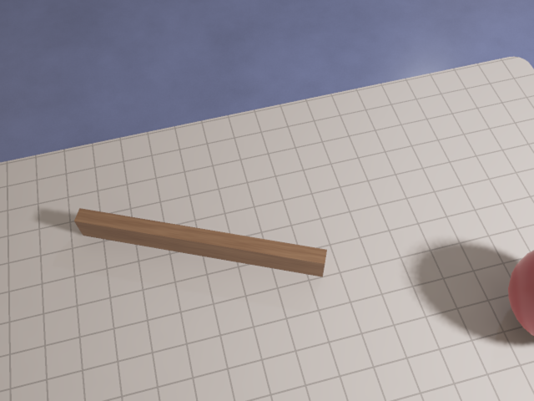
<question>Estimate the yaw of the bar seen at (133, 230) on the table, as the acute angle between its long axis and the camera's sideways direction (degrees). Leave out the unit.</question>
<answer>11</answer>
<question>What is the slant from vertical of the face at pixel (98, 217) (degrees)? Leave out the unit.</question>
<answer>90</answer>
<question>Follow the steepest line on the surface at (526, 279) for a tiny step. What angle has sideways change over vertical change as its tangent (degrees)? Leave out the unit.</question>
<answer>27</answer>
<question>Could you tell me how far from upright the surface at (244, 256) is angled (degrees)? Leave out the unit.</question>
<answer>0</answer>
